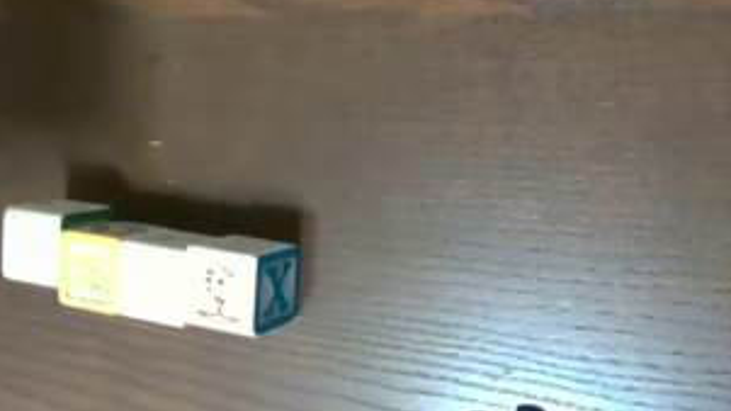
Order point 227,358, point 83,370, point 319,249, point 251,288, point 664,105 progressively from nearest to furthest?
point 664,105, point 251,288, point 319,249, point 227,358, point 83,370

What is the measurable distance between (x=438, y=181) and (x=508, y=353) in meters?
0.068

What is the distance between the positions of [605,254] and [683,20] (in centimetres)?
8.2

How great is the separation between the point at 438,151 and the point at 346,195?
0.042 meters

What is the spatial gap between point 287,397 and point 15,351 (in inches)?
5.71

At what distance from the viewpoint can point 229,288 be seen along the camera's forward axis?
0.298 meters

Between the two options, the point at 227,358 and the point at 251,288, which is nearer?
the point at 251,288

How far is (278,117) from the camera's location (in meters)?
0.318

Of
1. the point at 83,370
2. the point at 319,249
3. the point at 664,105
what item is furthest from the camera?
the point at 83,370

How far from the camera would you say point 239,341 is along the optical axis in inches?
13.23

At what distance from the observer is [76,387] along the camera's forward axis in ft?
1.241

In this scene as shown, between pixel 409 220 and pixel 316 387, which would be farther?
pixel 316 387

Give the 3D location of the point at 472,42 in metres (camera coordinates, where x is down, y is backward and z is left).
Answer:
(-0.058, -0.278, -0.039)

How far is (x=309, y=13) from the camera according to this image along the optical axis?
30.7 cm

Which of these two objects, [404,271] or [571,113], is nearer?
[571,113]

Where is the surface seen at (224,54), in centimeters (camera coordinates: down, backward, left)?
(-6.0, -32.6, 5.5)

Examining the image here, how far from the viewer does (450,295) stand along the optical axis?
291 millimetres

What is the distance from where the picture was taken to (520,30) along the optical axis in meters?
0.270

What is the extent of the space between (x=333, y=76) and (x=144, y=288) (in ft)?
0.353

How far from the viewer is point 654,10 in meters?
0.248

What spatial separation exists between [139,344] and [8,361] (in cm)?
7.8

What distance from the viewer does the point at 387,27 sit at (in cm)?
29.3

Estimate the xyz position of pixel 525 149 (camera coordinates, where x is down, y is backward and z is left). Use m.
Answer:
(-0.020, -0.273, -0.057)
